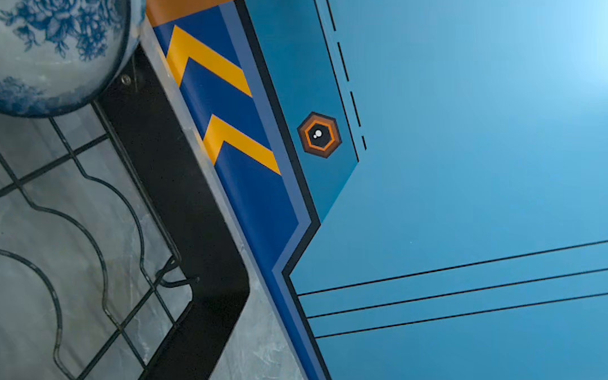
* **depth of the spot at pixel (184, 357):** 258mm
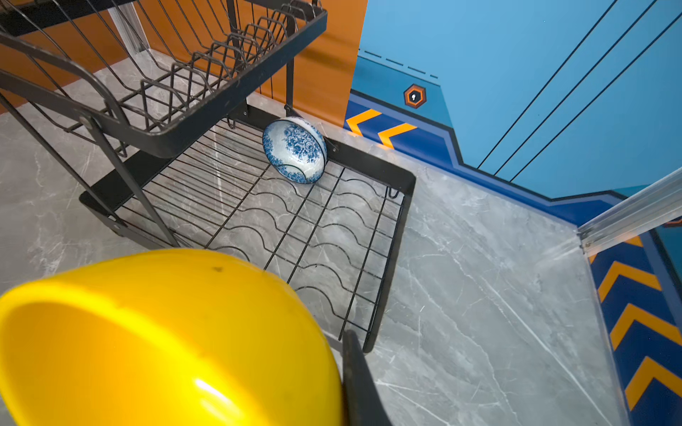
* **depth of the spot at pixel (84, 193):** 311mm
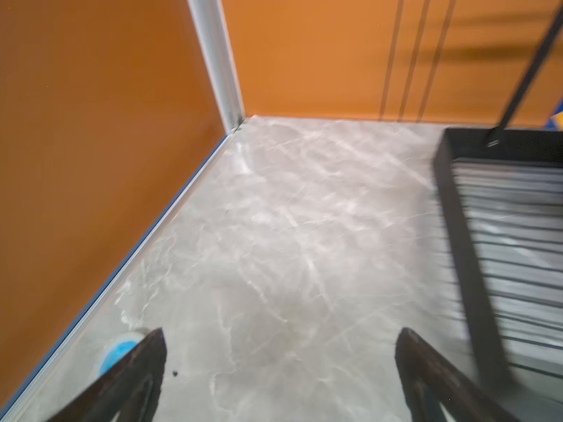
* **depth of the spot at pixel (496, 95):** 416mm
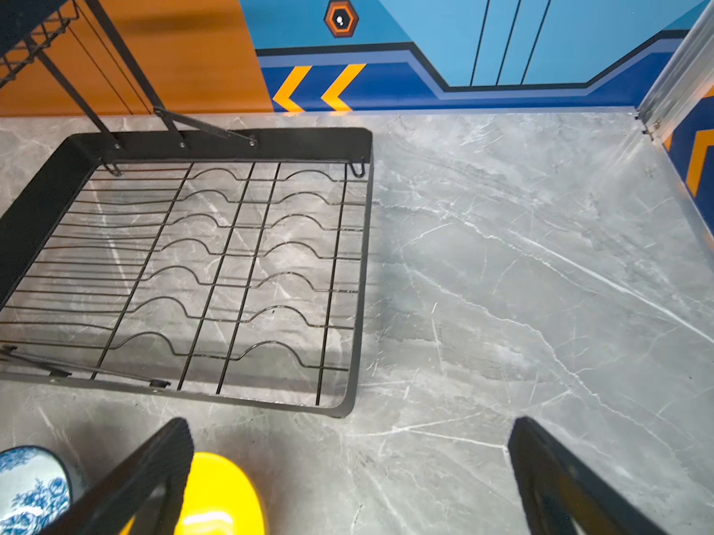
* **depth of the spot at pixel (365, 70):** 462mm
